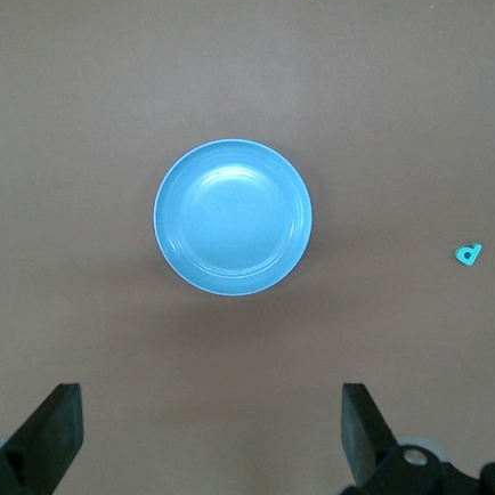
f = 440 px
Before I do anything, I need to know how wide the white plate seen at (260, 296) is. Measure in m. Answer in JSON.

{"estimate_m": null}

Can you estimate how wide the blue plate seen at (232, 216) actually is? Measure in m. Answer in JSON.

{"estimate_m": 0.197}

